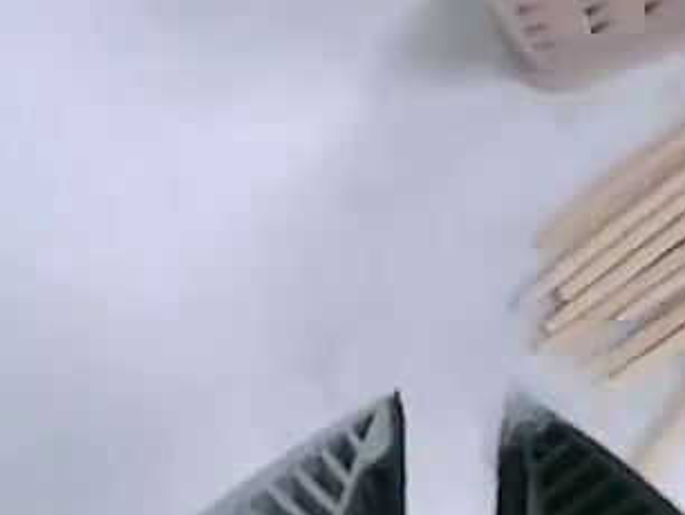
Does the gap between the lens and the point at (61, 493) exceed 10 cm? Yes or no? Yes.
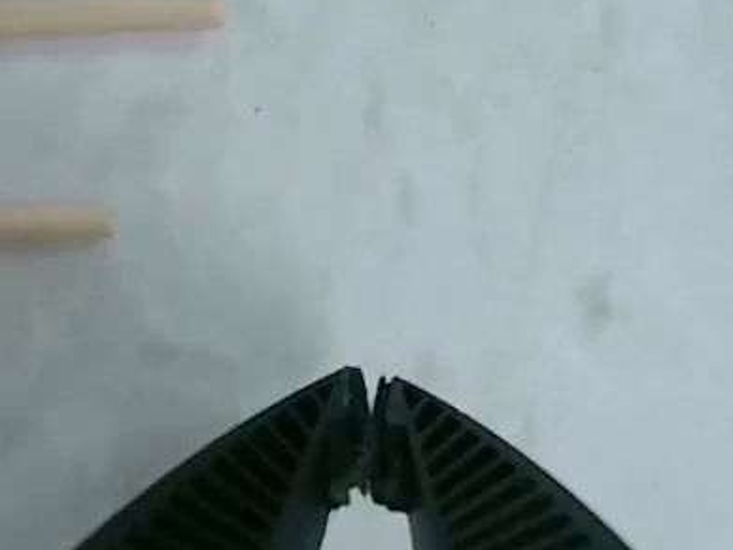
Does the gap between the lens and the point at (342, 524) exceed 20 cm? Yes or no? No.
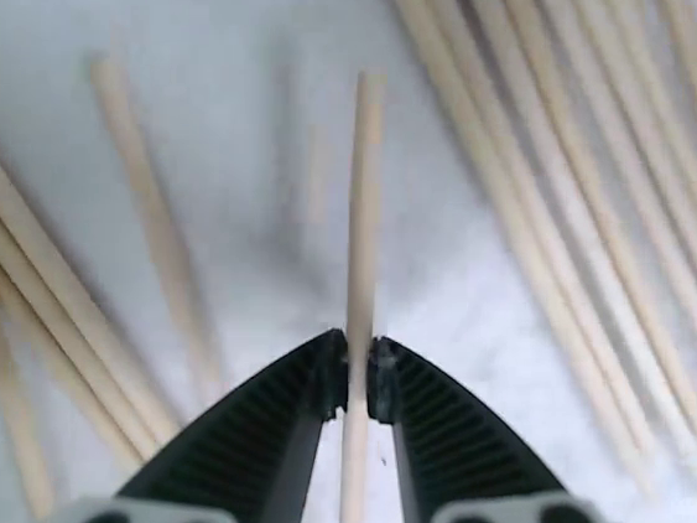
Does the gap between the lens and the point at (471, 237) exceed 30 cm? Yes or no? No.
